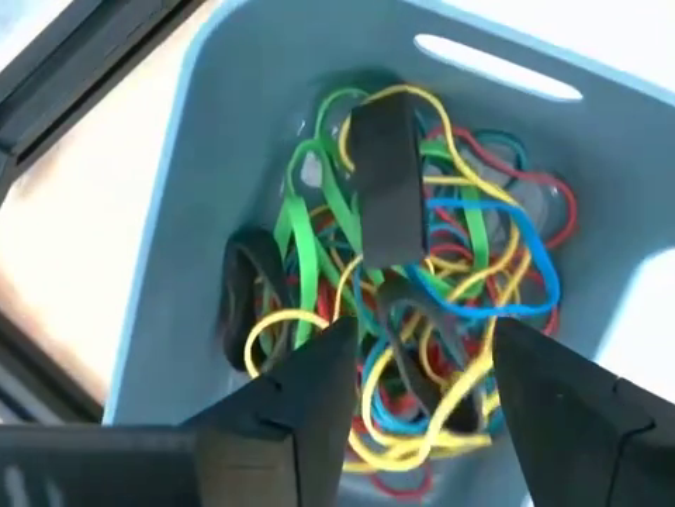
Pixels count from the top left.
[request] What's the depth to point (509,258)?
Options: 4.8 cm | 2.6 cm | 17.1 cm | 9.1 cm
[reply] 17.1 cm
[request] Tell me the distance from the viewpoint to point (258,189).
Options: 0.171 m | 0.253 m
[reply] 0.171 m
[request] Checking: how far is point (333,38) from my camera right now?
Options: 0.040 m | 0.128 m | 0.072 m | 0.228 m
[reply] 0.128 m
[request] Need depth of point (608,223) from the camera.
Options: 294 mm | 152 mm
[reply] 152 mm
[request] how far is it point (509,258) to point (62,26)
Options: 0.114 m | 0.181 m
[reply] 0.181 m
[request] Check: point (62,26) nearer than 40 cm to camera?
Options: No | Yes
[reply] Yes
